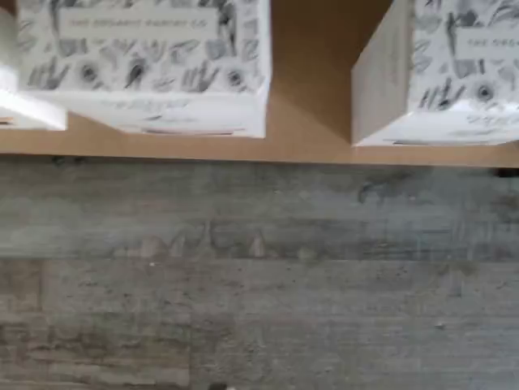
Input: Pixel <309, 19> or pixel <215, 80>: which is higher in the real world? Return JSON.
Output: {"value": "pixel <215, 80>"}
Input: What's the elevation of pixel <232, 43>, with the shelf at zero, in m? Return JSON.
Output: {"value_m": 0.185}
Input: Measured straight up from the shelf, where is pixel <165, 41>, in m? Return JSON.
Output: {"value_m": 0.185}
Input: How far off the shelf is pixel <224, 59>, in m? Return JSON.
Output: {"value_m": 0.185}
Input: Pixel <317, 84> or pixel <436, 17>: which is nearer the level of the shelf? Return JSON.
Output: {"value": "pixel <317, 84>"}
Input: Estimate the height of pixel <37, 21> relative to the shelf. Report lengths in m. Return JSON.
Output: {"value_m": 0.182}
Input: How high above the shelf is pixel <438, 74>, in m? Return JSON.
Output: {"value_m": 0.186}
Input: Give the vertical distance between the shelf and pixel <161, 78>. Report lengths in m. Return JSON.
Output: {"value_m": 0.183}
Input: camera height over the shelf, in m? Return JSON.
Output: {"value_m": 0.423}
